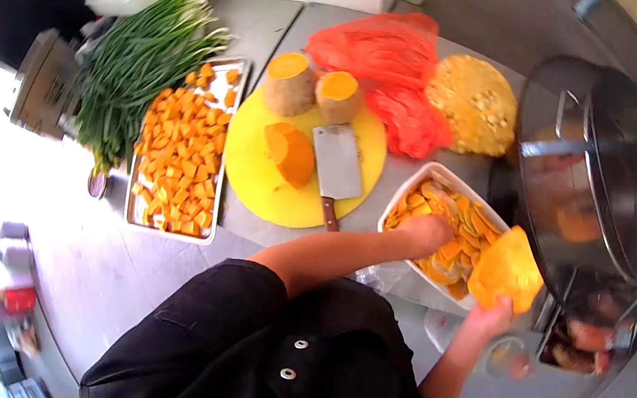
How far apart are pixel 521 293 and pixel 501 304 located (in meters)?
0.079

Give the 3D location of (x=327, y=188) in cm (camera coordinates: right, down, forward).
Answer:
(2.0, -2.5, 66.8)

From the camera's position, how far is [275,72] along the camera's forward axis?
0.604m

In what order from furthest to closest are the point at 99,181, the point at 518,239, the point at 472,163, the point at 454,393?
the point at 99,181, the point at 472,163, the point at 518,239, the point at 454,393

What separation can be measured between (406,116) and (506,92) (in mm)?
368

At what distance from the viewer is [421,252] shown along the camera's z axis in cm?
47.4

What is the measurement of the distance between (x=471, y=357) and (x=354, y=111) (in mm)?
607

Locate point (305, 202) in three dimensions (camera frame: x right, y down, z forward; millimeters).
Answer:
(-32, 8, 673)

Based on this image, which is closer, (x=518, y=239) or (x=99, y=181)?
(x=518, y=239)

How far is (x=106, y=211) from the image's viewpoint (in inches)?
64.77

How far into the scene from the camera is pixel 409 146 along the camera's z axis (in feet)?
2.059

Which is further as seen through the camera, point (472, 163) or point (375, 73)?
point (472, 163)

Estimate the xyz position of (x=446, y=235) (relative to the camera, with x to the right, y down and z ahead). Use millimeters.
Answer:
(236, 69, 478)

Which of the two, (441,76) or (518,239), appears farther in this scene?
(441,76)

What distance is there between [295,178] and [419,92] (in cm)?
38.8

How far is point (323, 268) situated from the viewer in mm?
364

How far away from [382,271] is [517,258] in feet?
1.046

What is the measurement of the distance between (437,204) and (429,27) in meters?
0.513

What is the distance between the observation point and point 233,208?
759 mm

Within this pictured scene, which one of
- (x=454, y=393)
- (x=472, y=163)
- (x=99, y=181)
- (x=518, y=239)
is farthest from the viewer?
(x=99, y=181)

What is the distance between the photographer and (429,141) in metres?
0.598

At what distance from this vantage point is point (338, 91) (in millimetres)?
587

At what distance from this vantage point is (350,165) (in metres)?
0.670
